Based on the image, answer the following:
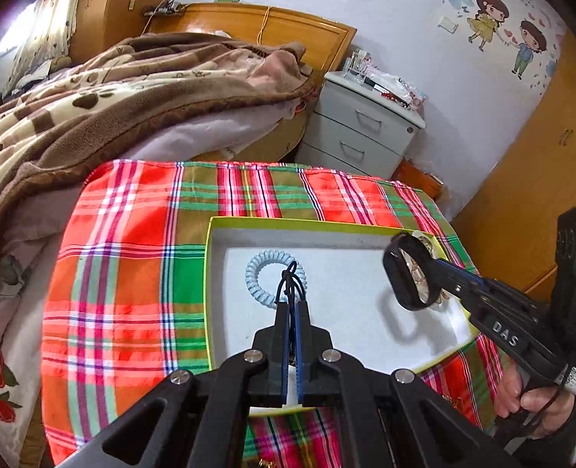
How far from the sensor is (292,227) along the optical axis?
219mm

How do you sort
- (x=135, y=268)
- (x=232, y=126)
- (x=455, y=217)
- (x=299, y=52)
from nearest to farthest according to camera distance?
(x=135, y=268) → (x=232, y=126) → (x=299, y=52) → (x=455, y=217)

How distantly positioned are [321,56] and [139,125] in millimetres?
1008

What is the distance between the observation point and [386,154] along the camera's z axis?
31.92 inches

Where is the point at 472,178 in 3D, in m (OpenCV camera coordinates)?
(1.094, -0.349, 1.065)

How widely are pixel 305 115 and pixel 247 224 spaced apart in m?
0.781

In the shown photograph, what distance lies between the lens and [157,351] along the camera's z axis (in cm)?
13.4

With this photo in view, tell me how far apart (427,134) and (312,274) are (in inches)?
49.80

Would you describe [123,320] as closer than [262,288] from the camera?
Yes

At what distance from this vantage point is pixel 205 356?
14.6 cm

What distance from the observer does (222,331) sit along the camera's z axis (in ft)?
0.521

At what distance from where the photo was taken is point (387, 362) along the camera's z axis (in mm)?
177

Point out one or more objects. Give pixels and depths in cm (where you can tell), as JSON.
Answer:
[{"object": "black wristband", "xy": [406, 279], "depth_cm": 16.0}, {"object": "plaid cloth", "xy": [121, 275], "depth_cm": 15.8}, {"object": "yellow-rimmed white tray", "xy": [214, 291]}, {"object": "pale blue coil hair tie", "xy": [256, 275]}, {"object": "thin black cord bracelet", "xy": [290, 281]}, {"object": "wooden wardrobe", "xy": [532, 176]}]

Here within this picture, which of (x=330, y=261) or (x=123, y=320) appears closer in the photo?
(x=123, y=320)

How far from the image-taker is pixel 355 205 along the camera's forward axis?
30.4 centimetres

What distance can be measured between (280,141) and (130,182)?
629 mm

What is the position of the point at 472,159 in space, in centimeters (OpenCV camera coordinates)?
(105.7, -44.7, 100.6)

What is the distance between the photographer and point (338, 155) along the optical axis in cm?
88.3
